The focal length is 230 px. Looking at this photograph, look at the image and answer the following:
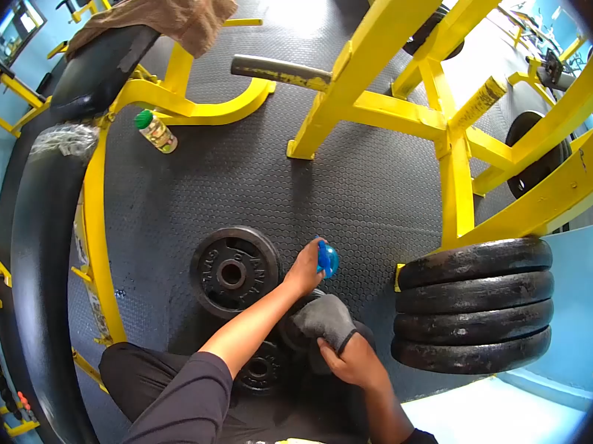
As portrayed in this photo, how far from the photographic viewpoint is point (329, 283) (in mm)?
675

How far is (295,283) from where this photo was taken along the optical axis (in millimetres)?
474

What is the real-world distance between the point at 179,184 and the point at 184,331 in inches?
19.69

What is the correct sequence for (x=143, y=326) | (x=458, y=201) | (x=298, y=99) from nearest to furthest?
1. (x=458, y=201)
2. (x=143, y=326)
3. (x=298, y=99)

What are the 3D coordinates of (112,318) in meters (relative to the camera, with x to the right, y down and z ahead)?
(-0.472, 0.248, 0.404)

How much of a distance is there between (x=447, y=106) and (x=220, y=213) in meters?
0.746

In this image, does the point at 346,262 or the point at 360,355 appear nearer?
the point at 360,355

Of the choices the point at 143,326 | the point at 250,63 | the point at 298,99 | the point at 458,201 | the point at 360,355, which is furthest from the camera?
the point at 298,99

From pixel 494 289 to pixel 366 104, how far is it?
0.424 m

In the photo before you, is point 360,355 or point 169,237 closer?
point 360,355

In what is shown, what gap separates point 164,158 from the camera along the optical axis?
0.722 metres

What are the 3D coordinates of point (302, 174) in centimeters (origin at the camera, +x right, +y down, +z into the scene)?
(1.9, -15.3, 72.5)

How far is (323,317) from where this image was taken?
367mm

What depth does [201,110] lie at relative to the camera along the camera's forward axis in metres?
0.682

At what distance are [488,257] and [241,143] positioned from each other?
748 millimetres

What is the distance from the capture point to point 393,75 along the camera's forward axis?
2.659ft

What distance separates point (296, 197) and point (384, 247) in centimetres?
32.6

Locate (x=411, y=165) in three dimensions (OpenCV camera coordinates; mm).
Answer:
(424, -207, 746)

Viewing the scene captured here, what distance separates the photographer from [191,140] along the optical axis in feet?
2.376

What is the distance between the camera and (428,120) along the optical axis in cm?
43.9

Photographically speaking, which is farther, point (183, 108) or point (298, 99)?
point (298, 99)

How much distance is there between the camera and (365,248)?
27.19 inches

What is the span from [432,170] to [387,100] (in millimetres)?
458
